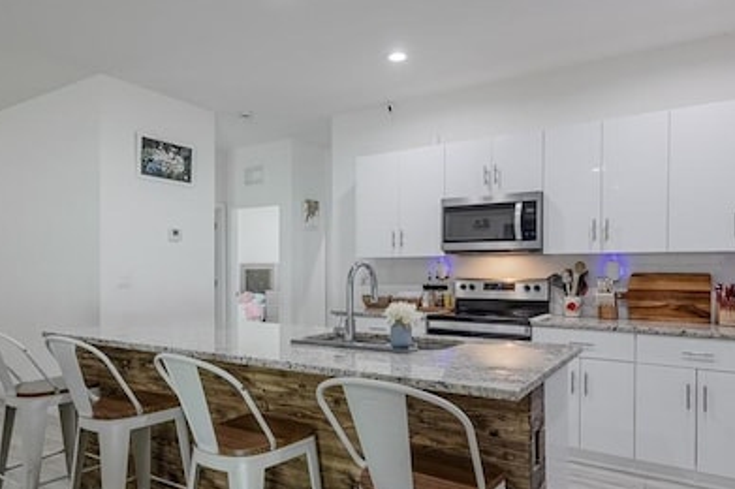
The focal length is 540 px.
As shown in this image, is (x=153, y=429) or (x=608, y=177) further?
(x=608, y=177)

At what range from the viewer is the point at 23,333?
4.75 m

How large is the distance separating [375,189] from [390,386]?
3555 millimetres

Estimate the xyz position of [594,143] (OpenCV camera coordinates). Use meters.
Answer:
(1.55, -0.68, 3.82)

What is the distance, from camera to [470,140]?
14.9 feet

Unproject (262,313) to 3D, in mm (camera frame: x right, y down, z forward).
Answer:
(-1416, 928, 7180)

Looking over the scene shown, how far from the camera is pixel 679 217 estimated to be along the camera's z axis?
11.7 feet

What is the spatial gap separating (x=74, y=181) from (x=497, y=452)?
408 cm

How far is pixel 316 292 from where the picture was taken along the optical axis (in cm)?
654

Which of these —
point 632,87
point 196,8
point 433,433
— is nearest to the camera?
point 433,433

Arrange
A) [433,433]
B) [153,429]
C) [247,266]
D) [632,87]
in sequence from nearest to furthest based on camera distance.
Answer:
[433,433], [153,429], [632,87], [247,266]

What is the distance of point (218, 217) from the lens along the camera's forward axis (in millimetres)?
7137

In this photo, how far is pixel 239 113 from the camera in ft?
17.7

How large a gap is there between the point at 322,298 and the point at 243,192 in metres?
1.77

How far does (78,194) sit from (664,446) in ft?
15.0

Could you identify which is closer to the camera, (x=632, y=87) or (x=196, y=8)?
(x=196, y=8)

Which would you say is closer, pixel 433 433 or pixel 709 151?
pixel 433 433

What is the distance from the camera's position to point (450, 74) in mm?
4329

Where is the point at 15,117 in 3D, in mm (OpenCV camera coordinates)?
(-3307, -1182, 5054)

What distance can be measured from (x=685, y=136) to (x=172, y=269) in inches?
160

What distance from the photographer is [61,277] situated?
176 inches

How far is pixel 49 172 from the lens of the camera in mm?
4639

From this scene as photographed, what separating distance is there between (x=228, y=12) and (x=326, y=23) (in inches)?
23.3
